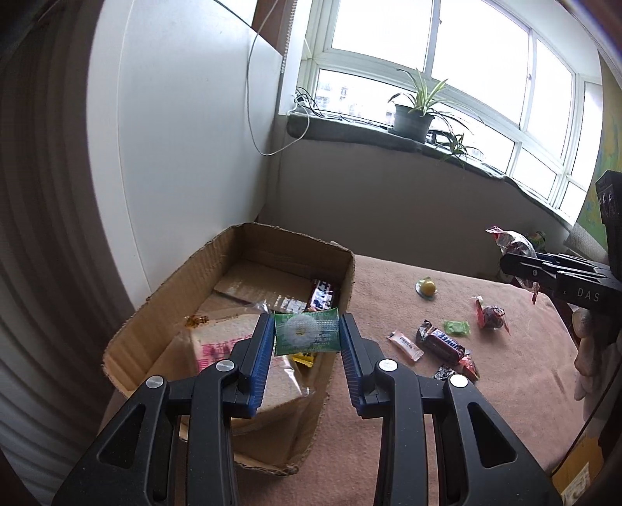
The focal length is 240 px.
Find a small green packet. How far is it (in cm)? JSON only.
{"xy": [303, 332], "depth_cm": 11.5}
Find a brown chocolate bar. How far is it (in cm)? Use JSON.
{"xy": [430, 338], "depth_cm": 26.0}
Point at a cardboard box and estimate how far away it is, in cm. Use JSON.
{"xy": [275, 448], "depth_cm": 14.9}
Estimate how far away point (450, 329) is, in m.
0.290
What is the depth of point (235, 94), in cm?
34.5
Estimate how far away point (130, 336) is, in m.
0.159
